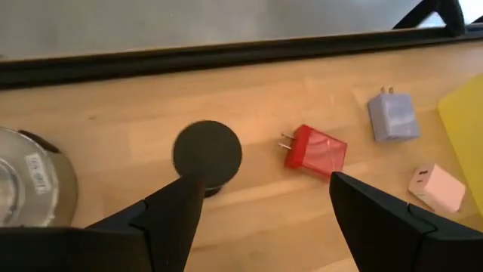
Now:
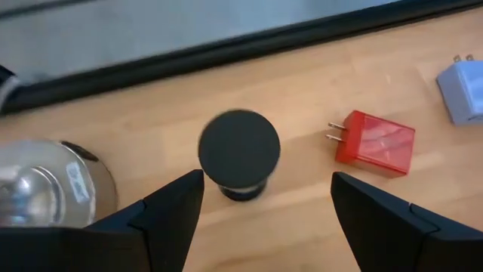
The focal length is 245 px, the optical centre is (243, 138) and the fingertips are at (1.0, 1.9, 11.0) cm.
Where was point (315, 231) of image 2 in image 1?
[261, 225]
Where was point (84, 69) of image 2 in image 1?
[45, 57]
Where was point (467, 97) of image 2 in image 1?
[386, 122]
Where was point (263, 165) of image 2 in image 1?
[227, 170]
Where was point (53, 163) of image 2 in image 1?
[12, 153]
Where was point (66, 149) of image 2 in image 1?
[26, 140]
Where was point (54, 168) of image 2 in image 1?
[12, 158]
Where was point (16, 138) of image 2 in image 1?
out of view
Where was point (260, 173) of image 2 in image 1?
[226, 175]
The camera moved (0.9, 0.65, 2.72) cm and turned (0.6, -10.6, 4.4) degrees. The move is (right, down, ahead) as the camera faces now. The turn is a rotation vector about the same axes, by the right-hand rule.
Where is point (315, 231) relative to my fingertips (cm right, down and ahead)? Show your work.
Match in image 1: (261, 225)
Lens distortion: small
Without the rotation = (261, 225) rotated by (-0.6, 10.6, -4.4) degrees = (315, 227)
Shift in y = 227 − 231 = -4 px, too small to triangulate
Estimated depth ≈ 21.2 cm
Right of the camera = (x − centre x) × depth / focal length = (315 − 243) × 21.2 / 245 = 6.2 cm
Down from the camera = (y − centre y) × depth / focal length = (231 − 138) × 21.2 / 245 = 8.0 cm
Offset = (right, down, depth) − fingertips = (6.2, 8.0, 21.2) − (1.0, 1.9, 11.0) = (5.2, 6.1, 10.2) cm
Between the fingers? no
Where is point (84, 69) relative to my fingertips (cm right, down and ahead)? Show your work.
Match in image 1: (45, 57)
Lens distortion: small
Without the rotation = (45, 57) rotated by (-0.6, 10.6, -4.4) degrees = (107, 81)
Shift in x = 107 − 84 = 23 px
Pixels from centre = 107 − 243 = -136 px
Depth = (focal length × move right − pixels from centre × move ahead) / shift = (245 × 0.9 − (-136) × 2.72) / 23 = (220.5 − (-369.92)) / 23 = 590.42 / 23 = 25.7 cm
Right of the camera ≈ -17.0 cm
Down from the camera ≈ -7.3 cm
Offset = (right, down, depth) − fingertips = (-17.0, -7.3, 25.7) − (1.0, 1.9, 11.0) = (-18.0, -9.2, 14.7) cm
Between the fingers? no
